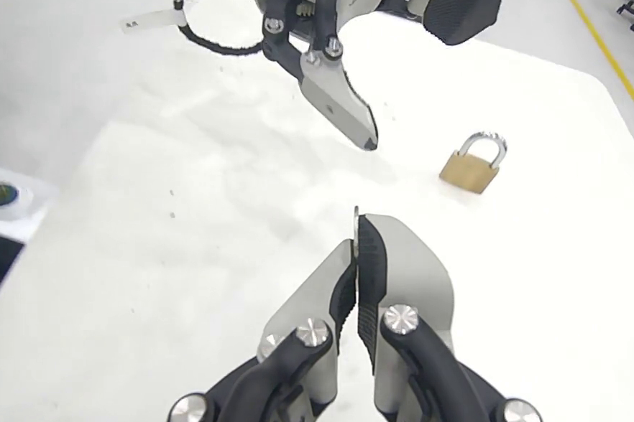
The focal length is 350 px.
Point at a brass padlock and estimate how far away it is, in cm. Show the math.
Position in the image: (469, 172)
Edge pixels: (458, 150), (497, 174)
Span in the image = sqrt((497 - 458)**2 + (174 - 150)**2) = 46 px
True span ~ 4.0 cm
Distance = focal length * true span / span in the image = 350 * 4.0 / 46 = 30.4 cm
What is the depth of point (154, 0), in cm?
166.6
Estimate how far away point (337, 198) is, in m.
0.291
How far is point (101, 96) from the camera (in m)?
1.269
